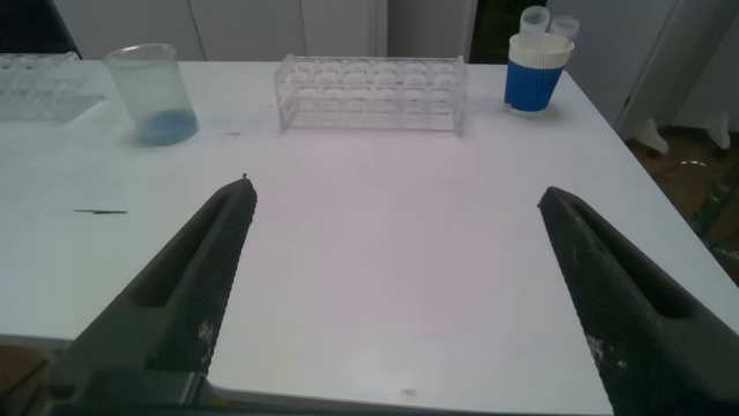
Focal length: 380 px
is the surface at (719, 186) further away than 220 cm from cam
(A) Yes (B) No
B
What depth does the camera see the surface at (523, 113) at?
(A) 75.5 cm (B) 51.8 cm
B
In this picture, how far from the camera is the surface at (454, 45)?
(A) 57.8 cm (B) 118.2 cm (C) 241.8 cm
B
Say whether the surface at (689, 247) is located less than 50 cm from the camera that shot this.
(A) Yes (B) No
A
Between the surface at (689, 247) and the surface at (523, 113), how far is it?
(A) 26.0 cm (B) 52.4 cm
A
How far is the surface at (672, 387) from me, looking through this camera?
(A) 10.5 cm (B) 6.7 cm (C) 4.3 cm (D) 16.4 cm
B
